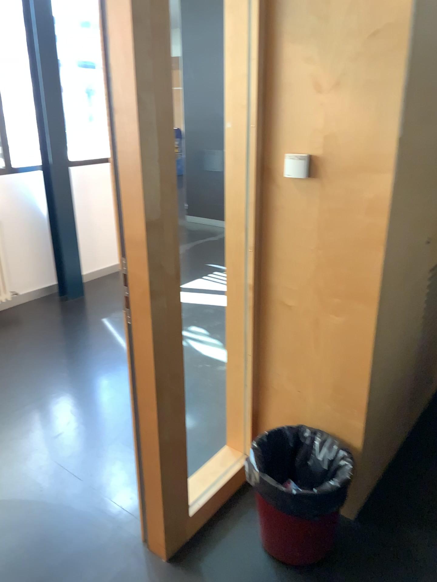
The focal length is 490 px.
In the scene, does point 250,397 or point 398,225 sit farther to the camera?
point 250,397

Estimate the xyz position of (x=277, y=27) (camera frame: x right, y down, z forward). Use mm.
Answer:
(194, -830, 1563)

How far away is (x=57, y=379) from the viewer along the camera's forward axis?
2947 mm

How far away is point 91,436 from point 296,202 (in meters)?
1.57

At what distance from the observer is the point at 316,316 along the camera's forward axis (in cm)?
179

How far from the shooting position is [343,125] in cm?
153

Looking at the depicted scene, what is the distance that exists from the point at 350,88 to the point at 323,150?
0.66ft

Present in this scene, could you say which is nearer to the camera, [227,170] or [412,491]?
[227,170]

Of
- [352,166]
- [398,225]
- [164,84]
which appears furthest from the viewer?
[398,225]

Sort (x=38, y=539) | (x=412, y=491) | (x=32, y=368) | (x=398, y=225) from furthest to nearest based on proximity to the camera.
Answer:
(x=32, y=368) → (x=412, y=491) → (x=38, y=539) → (x=398, y=225)

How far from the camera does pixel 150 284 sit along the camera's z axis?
1.48 meters

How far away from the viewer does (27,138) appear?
3.82 metres

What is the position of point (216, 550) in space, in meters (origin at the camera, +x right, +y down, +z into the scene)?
(-0.01, 0.99, 1.82)

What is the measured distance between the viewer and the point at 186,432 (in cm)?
224

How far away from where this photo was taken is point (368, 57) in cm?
142

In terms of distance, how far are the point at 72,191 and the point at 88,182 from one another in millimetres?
260

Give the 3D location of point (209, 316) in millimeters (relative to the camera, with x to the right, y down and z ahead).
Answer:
(-35, 133, 2049)

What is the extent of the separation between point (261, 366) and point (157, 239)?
2.71 feet

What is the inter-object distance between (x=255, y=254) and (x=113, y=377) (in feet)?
4.98

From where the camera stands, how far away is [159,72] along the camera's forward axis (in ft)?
4.17

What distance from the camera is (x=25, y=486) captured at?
2121 mm

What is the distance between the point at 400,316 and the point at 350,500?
2.59ft
